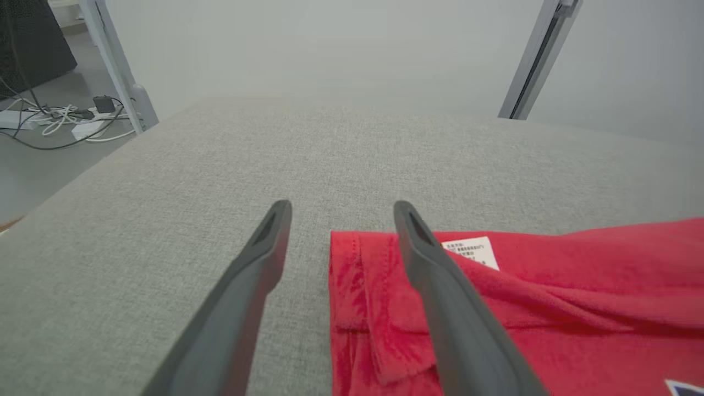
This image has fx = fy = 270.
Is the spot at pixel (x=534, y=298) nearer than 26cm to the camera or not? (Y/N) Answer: Y
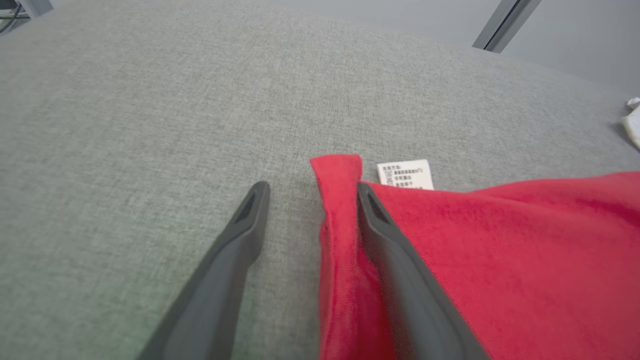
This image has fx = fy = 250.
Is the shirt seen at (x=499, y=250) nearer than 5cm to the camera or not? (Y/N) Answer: N
